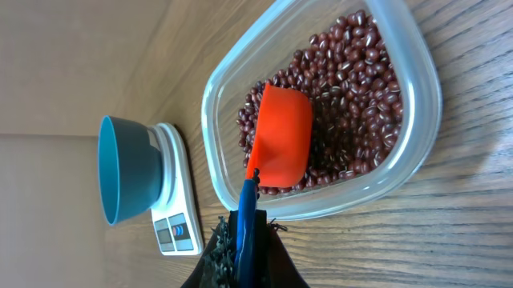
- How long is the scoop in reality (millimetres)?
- Roughly 58 mm.
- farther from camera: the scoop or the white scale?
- The white scale.
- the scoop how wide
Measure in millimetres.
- Roughly 31 mm.
